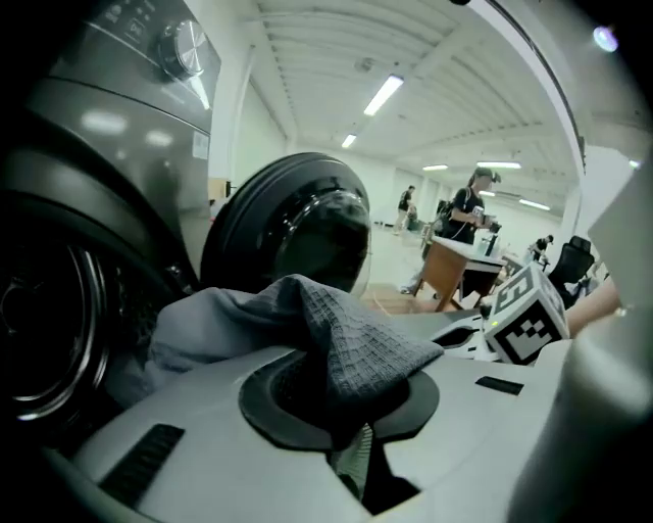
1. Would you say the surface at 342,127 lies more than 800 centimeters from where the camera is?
no
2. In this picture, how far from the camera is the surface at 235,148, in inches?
53.3 inches
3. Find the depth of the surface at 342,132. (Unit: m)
3.709 meters
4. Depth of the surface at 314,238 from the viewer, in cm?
25.4 centimeters
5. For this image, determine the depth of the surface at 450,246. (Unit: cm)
95.5 centimeters
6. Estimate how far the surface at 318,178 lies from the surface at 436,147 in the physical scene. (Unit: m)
4.919 meters
